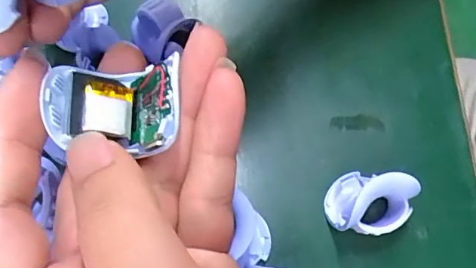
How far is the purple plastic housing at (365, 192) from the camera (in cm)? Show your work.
Edge pixels: (325, 194), (419, 194)
Real span ≈ 4.5 cm
Span in pixels = 419 - 325 = 94 px
Focal length ≈ 440 px
Depth = focal length * real span / span in pixels = 440 * 4.5 / 94 = 21.1 cm
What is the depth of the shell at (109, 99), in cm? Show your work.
Edge pixels: (39, 105), (180, 105)
Real span ≈ 4.3 cm
Span in pixels = 180 - 39 = 141 px
Depth = focal length * real span / span in pixels = 440 * 4.3 / 141 = 13.4 cm
